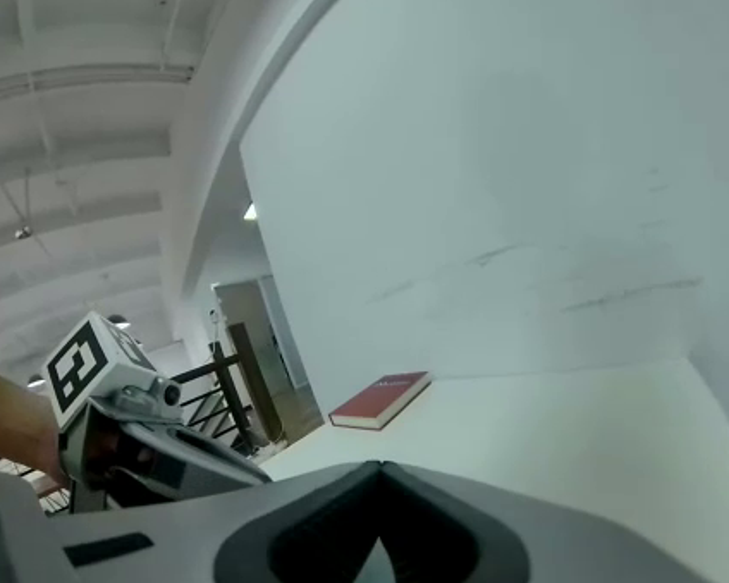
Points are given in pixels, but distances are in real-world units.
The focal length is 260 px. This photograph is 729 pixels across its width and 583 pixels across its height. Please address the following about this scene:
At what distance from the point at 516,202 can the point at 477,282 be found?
197mm

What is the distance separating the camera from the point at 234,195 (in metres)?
1.81

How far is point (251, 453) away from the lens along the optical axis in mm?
2001

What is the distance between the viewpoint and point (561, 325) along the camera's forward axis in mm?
450

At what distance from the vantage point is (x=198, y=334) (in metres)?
4.03

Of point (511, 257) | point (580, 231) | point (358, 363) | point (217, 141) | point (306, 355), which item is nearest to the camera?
point (580, 231)

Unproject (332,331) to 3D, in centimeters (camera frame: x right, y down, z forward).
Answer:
(-12.5, 15.2, 100.2)

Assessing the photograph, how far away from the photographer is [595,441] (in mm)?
229

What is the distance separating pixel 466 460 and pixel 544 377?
288 mm

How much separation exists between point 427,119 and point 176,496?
77.6 cm

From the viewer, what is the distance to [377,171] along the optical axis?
730 millimetres

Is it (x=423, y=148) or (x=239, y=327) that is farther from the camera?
(x=239, y=327)

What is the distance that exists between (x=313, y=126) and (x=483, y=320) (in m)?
0.87

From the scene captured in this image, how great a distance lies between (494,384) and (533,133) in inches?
21.47

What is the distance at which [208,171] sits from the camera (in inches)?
62.47

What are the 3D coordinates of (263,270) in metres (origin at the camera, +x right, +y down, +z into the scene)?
(-1.954, -0.437, 4.972)

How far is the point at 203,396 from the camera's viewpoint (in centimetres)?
245.0

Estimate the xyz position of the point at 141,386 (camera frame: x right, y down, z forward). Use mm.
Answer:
(-174, 65, 157)

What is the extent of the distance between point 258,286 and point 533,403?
5.12m

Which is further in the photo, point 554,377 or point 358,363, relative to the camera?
point 358,363

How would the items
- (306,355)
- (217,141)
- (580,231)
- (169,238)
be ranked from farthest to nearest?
(169,238)
(217,141)
(306,355)
(580,231)

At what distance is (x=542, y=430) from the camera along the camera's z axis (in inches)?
11.90

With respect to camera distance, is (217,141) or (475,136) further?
(217,141)
